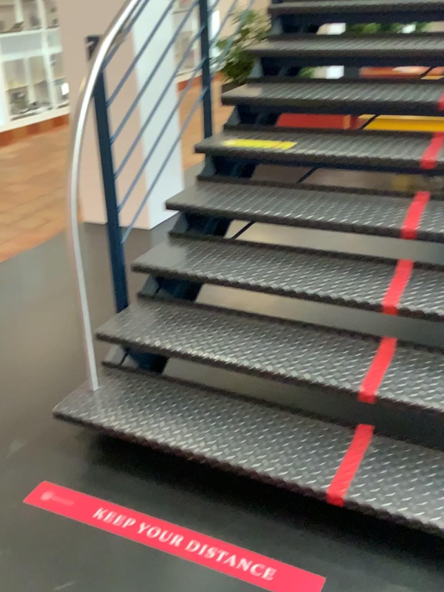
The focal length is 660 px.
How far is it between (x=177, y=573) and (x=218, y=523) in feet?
0.72

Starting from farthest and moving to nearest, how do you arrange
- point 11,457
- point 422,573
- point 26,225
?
point 26,225 > point 11,457 > point 422,573

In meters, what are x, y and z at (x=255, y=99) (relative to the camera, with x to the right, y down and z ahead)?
(0.16, -0.92, 3.14)

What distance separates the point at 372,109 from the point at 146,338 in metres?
1.51

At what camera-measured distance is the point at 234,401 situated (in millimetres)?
2351

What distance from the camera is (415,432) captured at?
2.14 metres

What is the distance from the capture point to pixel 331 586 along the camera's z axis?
1.79 meters

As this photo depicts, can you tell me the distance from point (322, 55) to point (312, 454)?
2036mm

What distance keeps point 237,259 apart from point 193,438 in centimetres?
77

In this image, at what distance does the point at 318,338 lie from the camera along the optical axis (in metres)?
2.40

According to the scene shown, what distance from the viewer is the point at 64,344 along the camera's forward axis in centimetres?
308

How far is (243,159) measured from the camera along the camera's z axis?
2.93 metres

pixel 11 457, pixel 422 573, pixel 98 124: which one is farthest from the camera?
pixel 11 457

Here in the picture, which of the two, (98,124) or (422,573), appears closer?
(422,573)

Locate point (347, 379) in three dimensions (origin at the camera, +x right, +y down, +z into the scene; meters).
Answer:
(0.39, 0.26, 2.12)

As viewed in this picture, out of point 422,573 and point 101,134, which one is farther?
point 101,134

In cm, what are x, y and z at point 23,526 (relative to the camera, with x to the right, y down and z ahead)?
(-61, 71, 201)

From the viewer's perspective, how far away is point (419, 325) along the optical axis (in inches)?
95.3

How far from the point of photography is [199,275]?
259cm

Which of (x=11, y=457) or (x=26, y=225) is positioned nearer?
(x=11, y=457)

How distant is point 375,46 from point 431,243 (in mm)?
1235

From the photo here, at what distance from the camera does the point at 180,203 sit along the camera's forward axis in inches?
111

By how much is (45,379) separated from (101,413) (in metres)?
0.59
